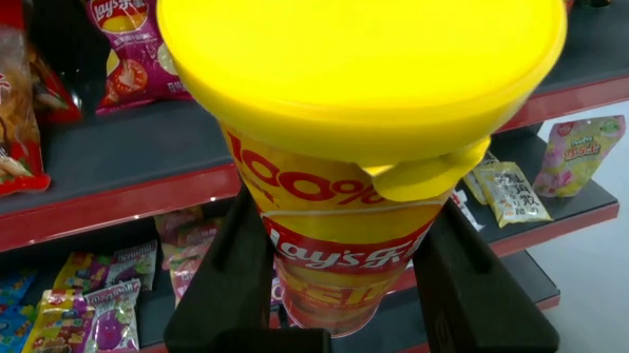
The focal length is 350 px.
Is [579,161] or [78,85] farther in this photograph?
[579,161]

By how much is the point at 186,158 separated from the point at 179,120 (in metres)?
0.096

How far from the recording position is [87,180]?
1.280 feet

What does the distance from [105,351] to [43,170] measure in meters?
0.422

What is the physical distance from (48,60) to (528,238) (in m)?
1.037

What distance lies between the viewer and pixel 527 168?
3.010 feet

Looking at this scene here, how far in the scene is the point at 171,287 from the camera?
749mm

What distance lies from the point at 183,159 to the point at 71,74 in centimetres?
30.9

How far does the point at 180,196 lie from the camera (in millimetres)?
394

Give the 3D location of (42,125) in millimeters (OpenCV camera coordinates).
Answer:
(-393, -73, 493)

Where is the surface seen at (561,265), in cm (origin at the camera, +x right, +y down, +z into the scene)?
(96.4, 34.5, 132.1)

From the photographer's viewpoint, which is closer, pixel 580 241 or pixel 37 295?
pixel 37 295

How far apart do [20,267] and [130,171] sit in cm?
67.2

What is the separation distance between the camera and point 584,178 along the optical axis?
0.855 meters

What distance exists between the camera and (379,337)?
105.2 cm

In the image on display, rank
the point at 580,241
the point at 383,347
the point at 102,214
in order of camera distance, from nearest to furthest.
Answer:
the point at 102,214, the point at 383,347, the point at 580,241

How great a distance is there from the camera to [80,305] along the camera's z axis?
719 millimetres

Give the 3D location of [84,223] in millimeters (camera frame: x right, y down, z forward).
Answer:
(-258, 53, 382)

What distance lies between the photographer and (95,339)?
26.00 inches

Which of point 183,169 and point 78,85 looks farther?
point 78,85

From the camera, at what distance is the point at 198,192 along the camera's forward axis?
0.397 m

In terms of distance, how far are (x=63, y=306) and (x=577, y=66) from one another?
1.047 meters

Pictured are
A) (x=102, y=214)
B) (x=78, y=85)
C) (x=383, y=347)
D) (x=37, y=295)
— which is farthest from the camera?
(x=383, y=347)
